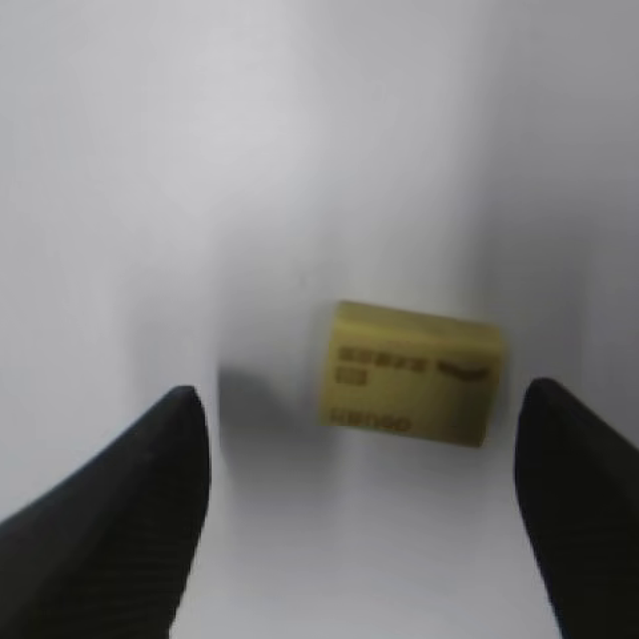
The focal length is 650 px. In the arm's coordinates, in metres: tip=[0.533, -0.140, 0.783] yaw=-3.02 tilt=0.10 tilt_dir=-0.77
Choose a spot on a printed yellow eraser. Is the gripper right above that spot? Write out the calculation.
Printed yellow eraser: at (414, 372)
Where the gripper would land: (368, 431)
Error right in the picture ≈ 0.008 m
Error up in the picture ≈ 0.013 m
Picture right, in the arm's axes = (cos(yaw), sin(yaw)) = (cos(-3.02), sin(-3.02)) = (-0.993, -0.121)
Picture up, in the arm's axes = (-sin(yaw), cos(yaw)) = (0.121, -0.993)
Move = error right * picture right + error up * picture up = 0.008 * (-0.993, -0.121) + 0.013 * (0.121, -0.993) = (-0.006, -0.014) m
Target = tip + move = (0.533, -0.140) + (-0.006, -0.014) = (0.527, -0.154) m
Distance to move = sqrt((-0.006)^2 + (-0.014)^2) = 0.015 m
Lined up (within 0.02 m)? 0.015 < 0.02, so yes
